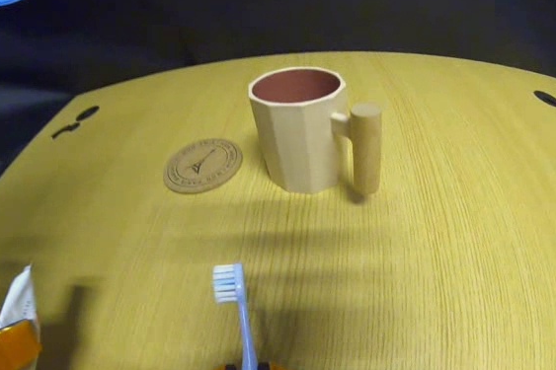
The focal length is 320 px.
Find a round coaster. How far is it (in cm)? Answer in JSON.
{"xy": [202, 165], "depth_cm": 31.3}
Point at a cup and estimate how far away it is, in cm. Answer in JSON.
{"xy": [299, 128], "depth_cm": 20.4}
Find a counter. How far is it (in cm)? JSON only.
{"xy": [499, 284], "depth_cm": 16.5}
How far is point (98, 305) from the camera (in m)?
0.239
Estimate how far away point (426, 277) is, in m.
0.187
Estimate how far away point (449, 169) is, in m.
0.235
